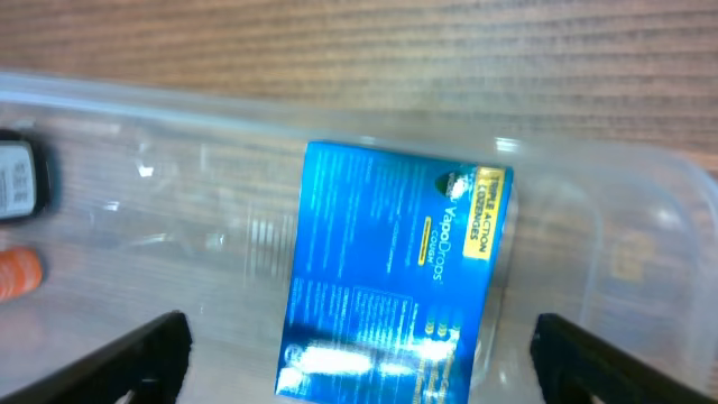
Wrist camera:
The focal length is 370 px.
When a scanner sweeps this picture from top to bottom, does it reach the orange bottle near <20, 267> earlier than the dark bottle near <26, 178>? no
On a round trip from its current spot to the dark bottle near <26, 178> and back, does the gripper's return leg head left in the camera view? no
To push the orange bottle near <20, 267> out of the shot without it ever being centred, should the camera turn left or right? right
